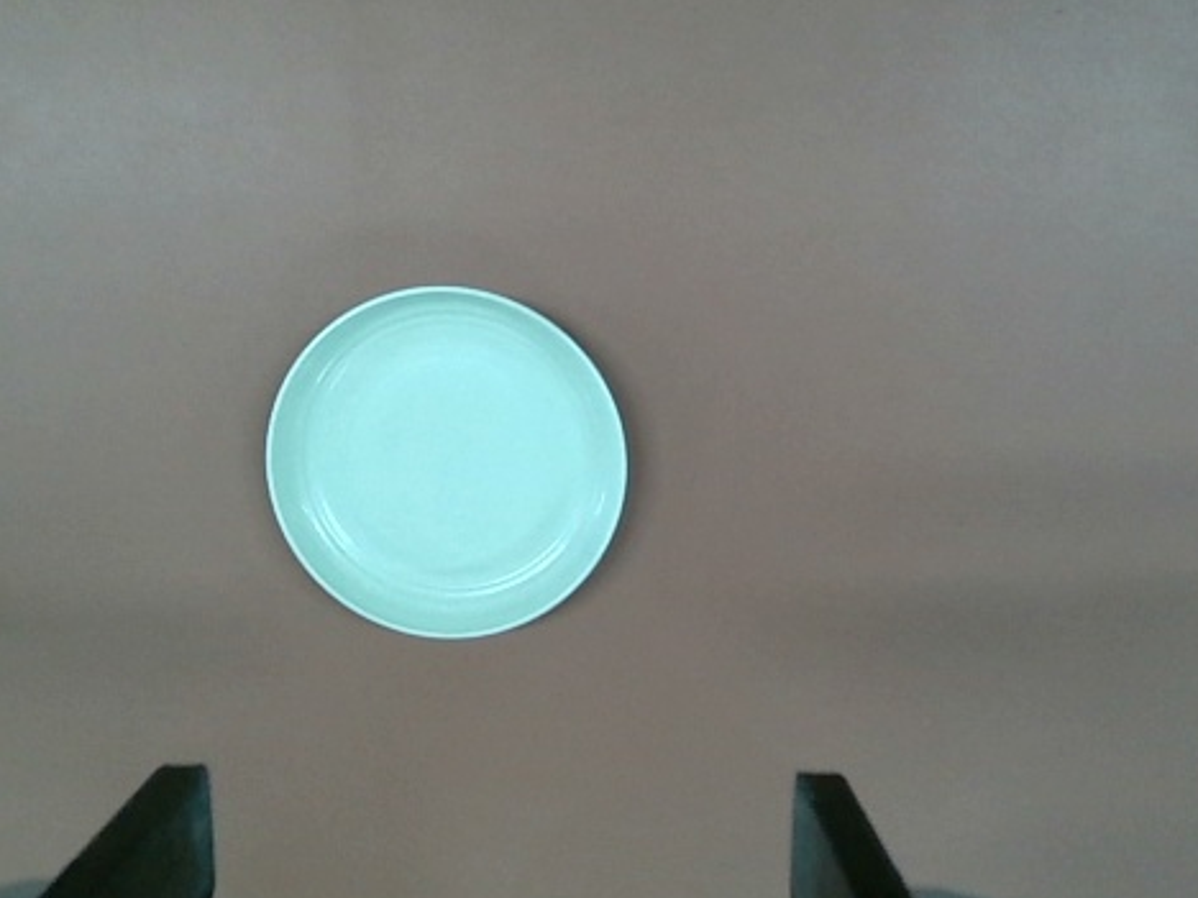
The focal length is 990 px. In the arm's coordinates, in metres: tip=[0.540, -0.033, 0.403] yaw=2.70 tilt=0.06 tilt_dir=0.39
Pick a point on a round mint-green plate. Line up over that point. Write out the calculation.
Round mint-green plate: pixel (449, 454)
Where the gripper would land: (577, 430)
Offset right in the picture ≈ -0.072 m
Offset up in the picture ≈ -0.014 m
Picture right, in the arm's axes = (cos(yaw), sin(yaw)) = (cos(2.70), sin(2.70)) = (-0.904, 0.427)
Picture up, in the arm's axes = (-sin(yaw), cos(yaw)) = (-0.427, -0.904)
Move = offset right × picture right + offset up × picture up = -0.072 × (-0.904, 0.427) + (-0.014) × (-0.427, -0.904) = (0.071, -0.018) m
New position = tip + move = (0.540, -0.033) + (0.071, -0.018) = (0.611, -0.051) m
Length of the move = √(0.071² + (-0.018)²) = 0.073 m
Lined up before moving (within 0.02 m)? 0.073 ≥ 0.02, so no
